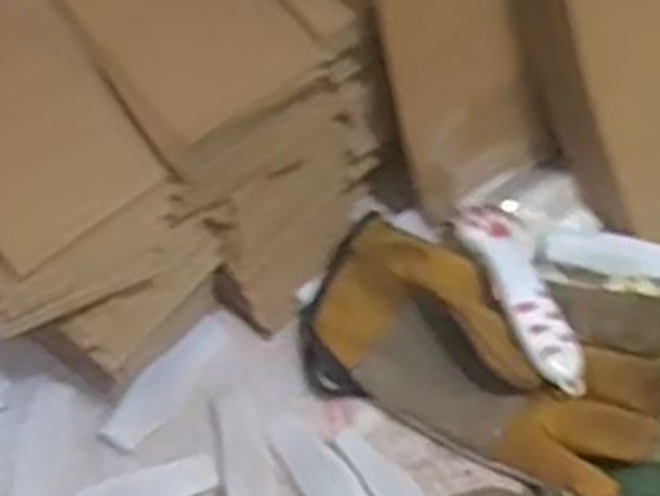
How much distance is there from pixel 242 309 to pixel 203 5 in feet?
0.53

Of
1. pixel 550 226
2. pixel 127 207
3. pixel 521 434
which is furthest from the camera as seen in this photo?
pixel 550 226

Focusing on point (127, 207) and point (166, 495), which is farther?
point (166, 495)

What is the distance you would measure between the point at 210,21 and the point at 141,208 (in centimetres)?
10.0

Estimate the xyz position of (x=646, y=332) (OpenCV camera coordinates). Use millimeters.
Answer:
(159, 42, 583)

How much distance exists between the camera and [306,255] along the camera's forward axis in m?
0.63

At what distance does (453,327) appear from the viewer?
619 mm

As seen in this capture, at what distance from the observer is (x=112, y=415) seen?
2.033 feet

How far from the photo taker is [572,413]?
1.905 feet

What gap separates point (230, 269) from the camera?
602 millimetres

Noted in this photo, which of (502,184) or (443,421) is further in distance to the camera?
(502,184)

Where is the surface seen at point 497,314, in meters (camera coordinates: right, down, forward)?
(0.086, 0.034, 0.597)

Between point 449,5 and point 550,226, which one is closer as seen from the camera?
point 449,5

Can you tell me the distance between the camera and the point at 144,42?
0.58 m

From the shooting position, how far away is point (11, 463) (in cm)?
62.3

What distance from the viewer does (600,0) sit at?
0.68 m

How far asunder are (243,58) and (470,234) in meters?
0.15

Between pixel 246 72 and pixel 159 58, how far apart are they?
0.154 ft

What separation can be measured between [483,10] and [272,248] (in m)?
0.16

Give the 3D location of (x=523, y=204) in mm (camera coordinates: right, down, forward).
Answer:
(108, -24, 653)

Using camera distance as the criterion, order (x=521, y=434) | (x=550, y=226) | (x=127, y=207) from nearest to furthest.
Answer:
(x=127, y=207) < (x=521, y=434) < (x=550, y=226)

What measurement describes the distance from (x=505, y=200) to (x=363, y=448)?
15.9 cm

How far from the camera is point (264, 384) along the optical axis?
620 mm
